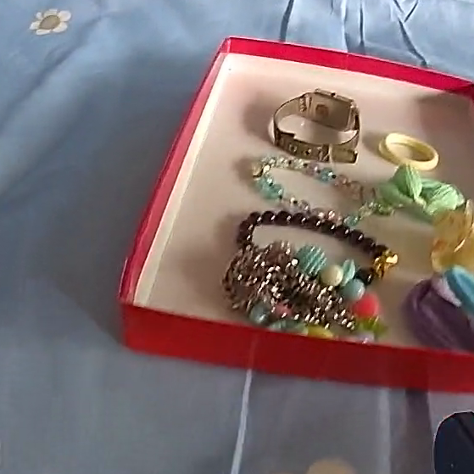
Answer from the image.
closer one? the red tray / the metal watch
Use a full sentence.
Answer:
For the red tray versus the metal watch, closer to the camera is the red tray.
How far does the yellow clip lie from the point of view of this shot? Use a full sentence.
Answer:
The yellow clip appears at a camera distance of 9.1 inches.
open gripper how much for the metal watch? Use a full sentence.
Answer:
The real width of the metal watch is roughly 2.4 inches.
